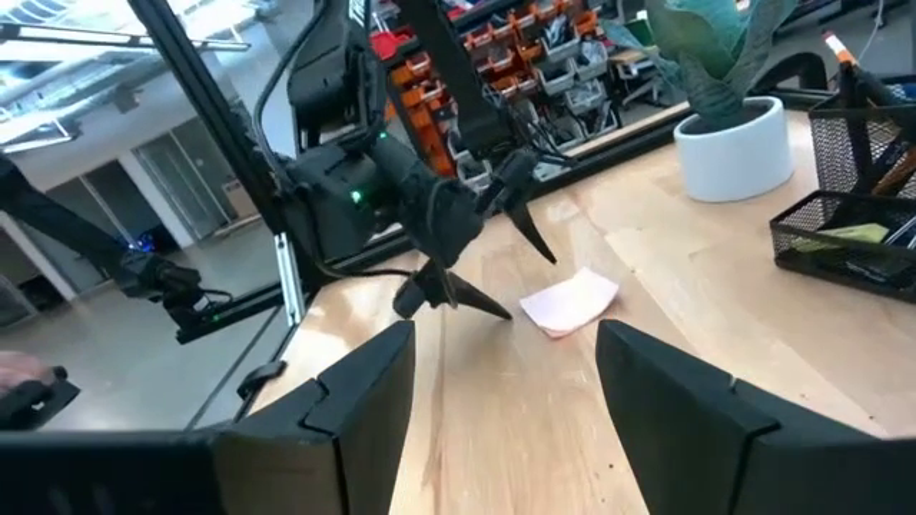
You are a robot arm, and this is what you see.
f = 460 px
What depth does the camera see the organizer at [873, 266] at?
0.287 meters

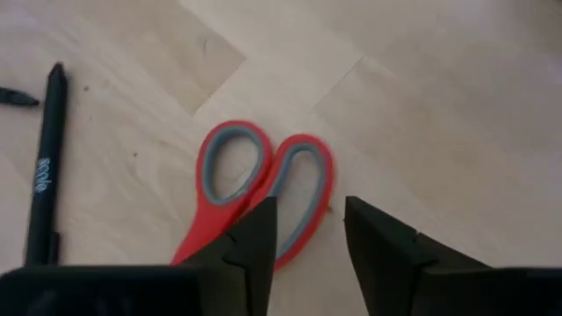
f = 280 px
What depth does the camera see the black pen at [44, 238] at?
0.148 meters

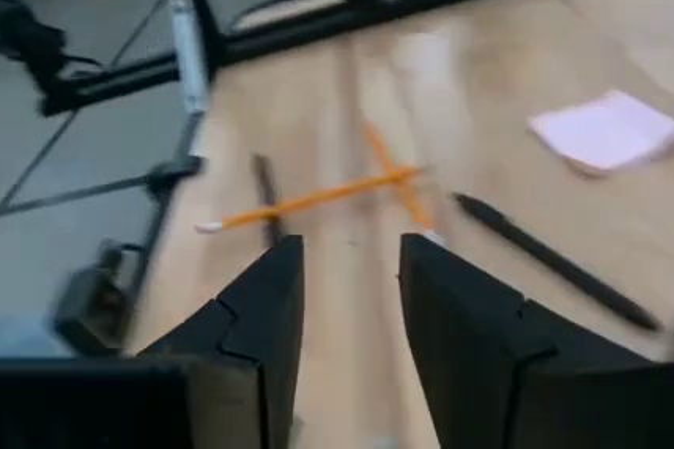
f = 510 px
What depth does the camera see the black pen at [477, 210] at?
0.341 meters

